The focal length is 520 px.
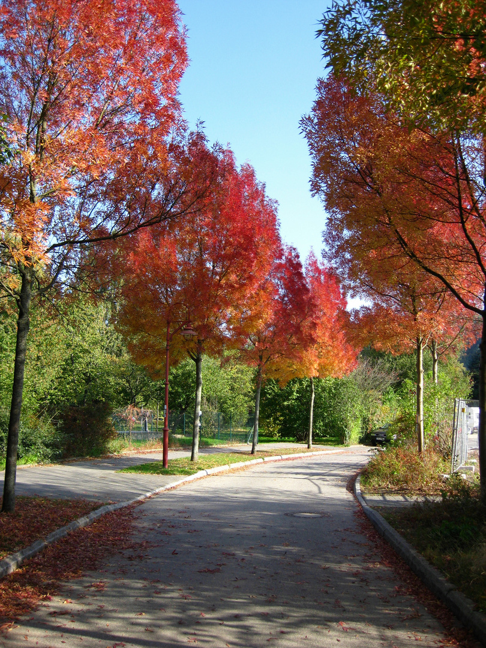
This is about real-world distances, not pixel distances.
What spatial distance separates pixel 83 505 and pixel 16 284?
4.67m

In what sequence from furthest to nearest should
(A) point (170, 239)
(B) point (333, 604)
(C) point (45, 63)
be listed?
(A) point (170, 239) > (C) point (45, 63) > (B) point (333, 604)

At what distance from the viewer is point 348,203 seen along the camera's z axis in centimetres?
999

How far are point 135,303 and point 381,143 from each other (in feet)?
32.4

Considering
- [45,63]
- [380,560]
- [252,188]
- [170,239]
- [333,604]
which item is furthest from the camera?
[252,188]

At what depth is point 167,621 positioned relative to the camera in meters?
4.58

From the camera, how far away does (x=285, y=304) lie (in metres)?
24.0

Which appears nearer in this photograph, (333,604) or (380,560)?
(333,604)

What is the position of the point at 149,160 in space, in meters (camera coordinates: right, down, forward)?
(-1.64, -2.88, 9.14)

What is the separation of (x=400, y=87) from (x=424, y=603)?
20.3 feet

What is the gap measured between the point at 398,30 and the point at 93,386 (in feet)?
68.1

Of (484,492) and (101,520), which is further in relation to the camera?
(101,520)

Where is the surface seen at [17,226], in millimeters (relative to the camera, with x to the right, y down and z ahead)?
(-2984, -1288, 6859)

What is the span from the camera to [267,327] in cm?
2350

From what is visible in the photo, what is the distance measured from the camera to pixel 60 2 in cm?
771

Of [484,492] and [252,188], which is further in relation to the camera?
[252,188]

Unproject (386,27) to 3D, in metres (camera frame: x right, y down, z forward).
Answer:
(1.65, -3.42, 6.00)

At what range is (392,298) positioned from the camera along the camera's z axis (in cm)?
1436

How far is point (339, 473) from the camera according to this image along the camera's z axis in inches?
710

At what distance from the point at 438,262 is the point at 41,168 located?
712 centimetres

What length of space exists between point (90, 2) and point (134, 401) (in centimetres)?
2571

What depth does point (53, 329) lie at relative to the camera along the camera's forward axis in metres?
17.9

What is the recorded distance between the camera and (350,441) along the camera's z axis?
1336 inches
